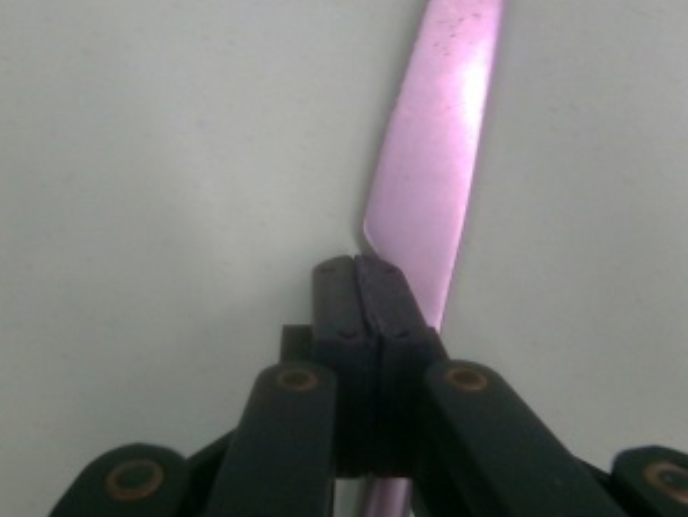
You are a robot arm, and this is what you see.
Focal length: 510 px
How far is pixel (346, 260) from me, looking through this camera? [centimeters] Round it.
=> Somewhere near 11 centimeters.
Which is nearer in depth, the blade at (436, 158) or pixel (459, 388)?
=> Pixel (459, 388) is closest.
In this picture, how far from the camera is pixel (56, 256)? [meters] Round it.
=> Around 0.11 meters.
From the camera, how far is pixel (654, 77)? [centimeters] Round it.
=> It's 12 centimeters away.
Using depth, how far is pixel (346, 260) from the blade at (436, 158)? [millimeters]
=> About 32 millimeters, straight-line.
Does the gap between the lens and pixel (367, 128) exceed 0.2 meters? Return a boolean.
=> False
